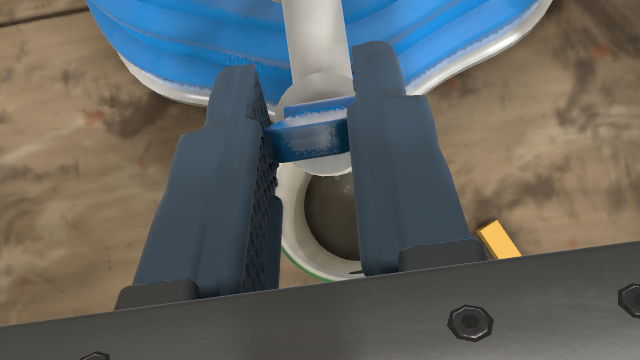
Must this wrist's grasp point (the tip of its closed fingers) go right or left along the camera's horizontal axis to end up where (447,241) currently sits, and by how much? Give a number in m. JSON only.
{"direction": "right", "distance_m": 0.020}

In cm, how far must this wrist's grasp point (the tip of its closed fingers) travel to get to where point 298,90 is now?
3.1

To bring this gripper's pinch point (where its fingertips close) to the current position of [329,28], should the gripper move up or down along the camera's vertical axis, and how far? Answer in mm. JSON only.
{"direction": "up", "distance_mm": 30}

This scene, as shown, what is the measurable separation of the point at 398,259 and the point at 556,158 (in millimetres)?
294

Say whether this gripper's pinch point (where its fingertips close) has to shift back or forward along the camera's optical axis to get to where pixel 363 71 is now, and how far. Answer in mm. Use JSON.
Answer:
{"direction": "back", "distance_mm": 22}

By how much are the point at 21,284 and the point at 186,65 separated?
7.48 inches

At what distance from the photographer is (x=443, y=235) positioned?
0.278ft

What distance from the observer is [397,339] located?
6.1 cm

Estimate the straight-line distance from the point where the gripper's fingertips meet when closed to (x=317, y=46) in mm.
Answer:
44

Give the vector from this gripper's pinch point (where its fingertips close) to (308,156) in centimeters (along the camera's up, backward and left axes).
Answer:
(-1.6, 2.2, 0.1)

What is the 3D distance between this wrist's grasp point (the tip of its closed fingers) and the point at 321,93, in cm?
2.9

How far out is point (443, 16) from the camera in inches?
11.26

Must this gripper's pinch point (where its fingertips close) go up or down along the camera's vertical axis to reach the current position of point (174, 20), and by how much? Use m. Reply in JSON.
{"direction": "up", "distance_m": 0.056}

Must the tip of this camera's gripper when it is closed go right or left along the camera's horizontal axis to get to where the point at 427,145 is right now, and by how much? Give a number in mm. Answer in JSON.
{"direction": "right", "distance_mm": 22}

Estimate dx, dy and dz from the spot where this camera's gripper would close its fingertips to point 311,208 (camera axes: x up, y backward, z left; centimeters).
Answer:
(-3.9, -20.0, 0.3)

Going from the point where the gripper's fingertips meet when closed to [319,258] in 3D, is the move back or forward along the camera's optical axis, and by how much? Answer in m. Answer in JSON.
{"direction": "forward", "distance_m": 0.147}

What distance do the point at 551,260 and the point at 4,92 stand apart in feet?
1.352

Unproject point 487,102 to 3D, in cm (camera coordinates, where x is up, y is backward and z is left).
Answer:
(4.8, -35.2, -10.4)

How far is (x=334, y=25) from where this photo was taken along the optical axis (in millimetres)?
193

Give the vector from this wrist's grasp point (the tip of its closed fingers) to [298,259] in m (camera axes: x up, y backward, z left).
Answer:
(-0.058, -0.110, 0.008)
